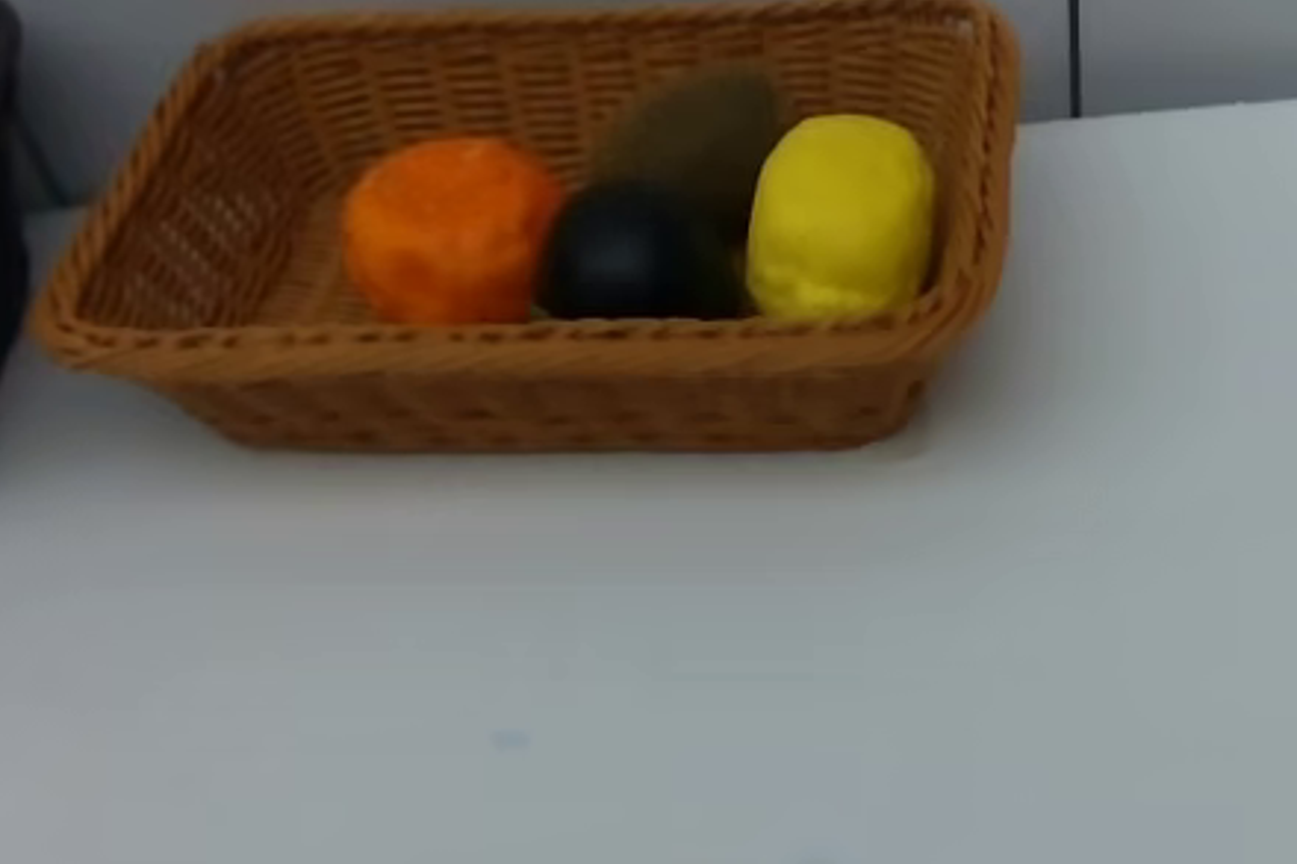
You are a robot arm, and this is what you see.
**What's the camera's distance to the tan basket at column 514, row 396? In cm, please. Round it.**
It's 54 centimeters away.

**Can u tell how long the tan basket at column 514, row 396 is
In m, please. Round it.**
Maybe 0.29 meters.

